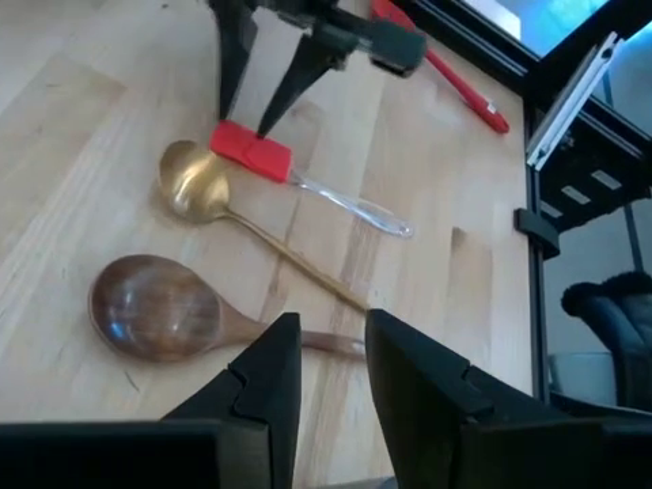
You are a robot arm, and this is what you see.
Prompt: In terms of depth, which comes first from the camera: the spot at (x=450, y=323) or the spot at (x=405, y=412)?
Response: the spot at (x=405, y=412)

Prompt: depth check: the spot at (x=21, y=179) beyond the spot at (x=505, y=329)? Yes or no?
Response: no

Prompt: What distance separates the spot at (x=55, y=200) from the camera? (in centimetres)
Response: 23.8 cm

Prompt: Which is closer to where the photo was taken from, the spot at (x=213, y=189) or the spot at (x=469, y=34)?
Response: the spot at (x=213, y=189)

